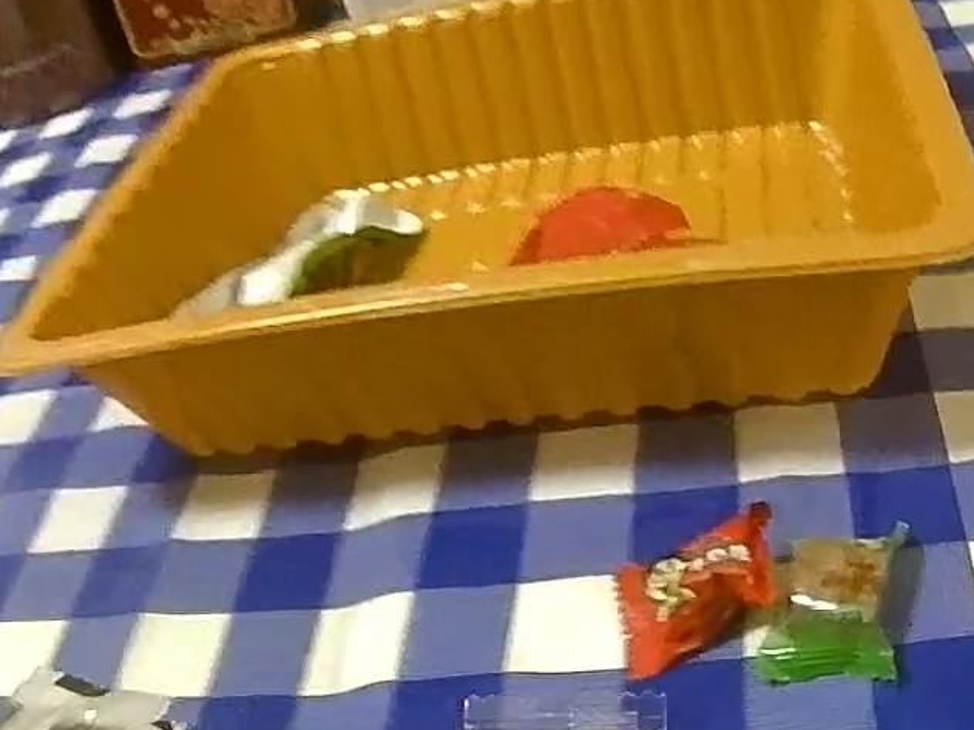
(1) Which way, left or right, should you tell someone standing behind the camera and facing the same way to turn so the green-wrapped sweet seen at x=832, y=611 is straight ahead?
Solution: right
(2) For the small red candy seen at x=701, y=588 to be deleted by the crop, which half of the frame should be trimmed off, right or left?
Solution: right
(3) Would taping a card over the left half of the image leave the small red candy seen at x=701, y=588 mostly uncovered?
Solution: yes
